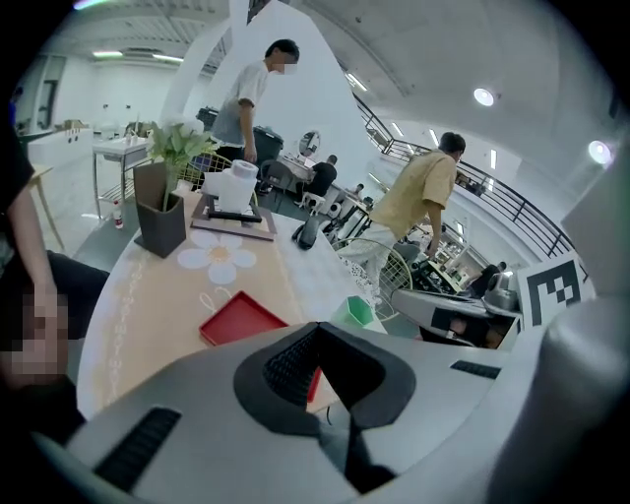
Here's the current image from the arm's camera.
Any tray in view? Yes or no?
yes
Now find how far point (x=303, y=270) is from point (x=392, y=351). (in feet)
approximately 1.2 ft
